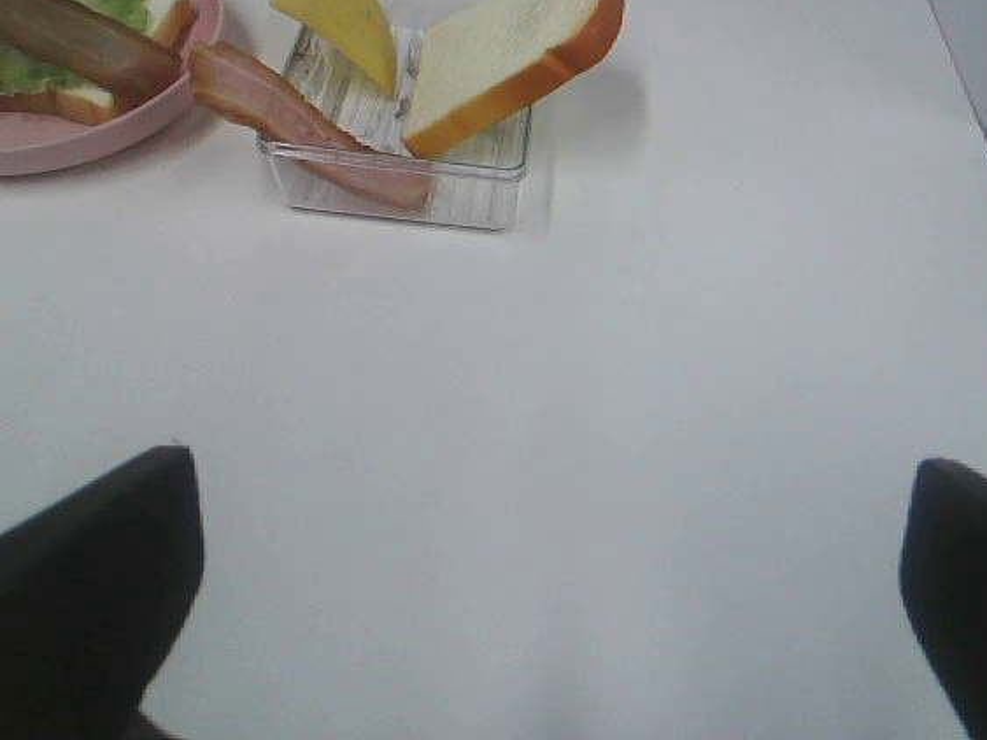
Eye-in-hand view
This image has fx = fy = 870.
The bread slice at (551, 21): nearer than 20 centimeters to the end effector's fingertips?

No

